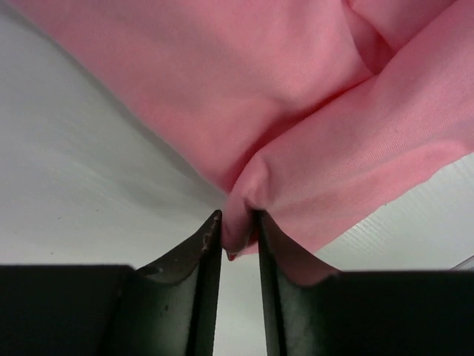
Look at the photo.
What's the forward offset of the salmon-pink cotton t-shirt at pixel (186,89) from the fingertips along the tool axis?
0.016 m.
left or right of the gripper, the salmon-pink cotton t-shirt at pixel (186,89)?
Left.
